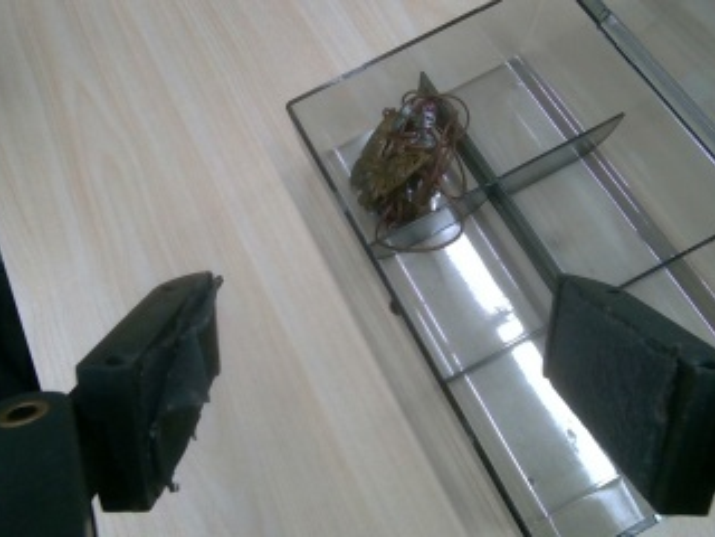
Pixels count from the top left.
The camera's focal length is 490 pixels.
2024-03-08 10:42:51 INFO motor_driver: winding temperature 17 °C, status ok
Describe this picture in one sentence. Two black gripper fingers reach toward a clear, divided plastic box with a tangled bunch of brownish metallic items in one of its compartments.
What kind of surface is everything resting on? It is a pale surface with a wood-grain pattern.
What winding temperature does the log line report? 17 °C
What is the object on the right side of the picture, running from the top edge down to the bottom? A clear plastic compartment box
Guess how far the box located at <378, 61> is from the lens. 19.2 centimeters
